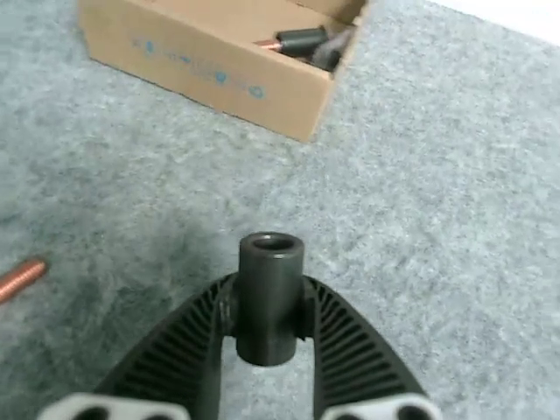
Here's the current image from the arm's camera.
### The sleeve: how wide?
approximately 1.9cm

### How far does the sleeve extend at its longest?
approximately 3.9cm

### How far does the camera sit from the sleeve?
approximately 10.8cm

